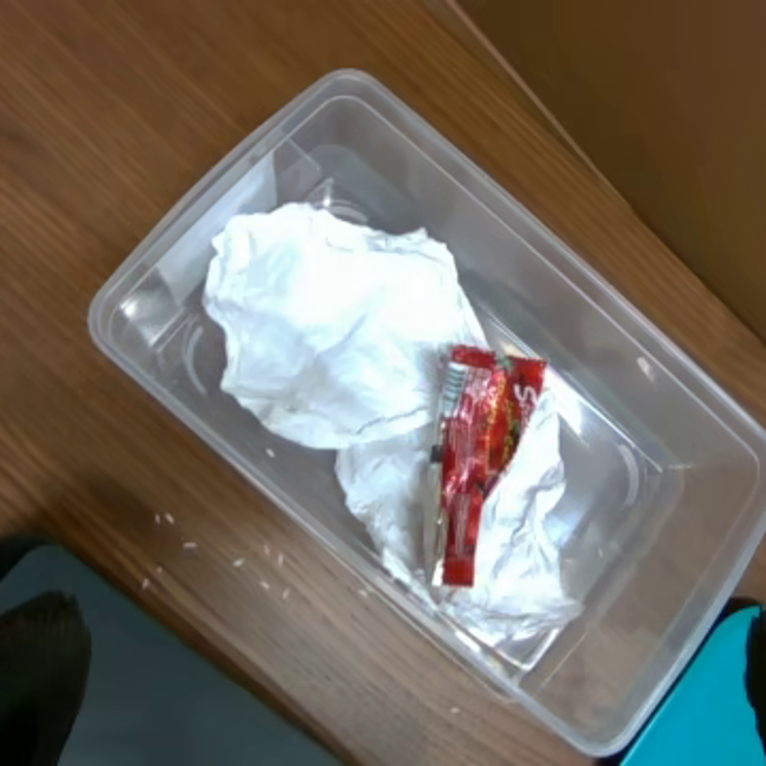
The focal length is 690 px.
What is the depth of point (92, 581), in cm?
36.7
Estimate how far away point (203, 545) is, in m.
0.387
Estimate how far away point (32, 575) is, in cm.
36.1
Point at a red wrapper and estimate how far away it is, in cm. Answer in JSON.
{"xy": [492, 384], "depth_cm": 39.9}
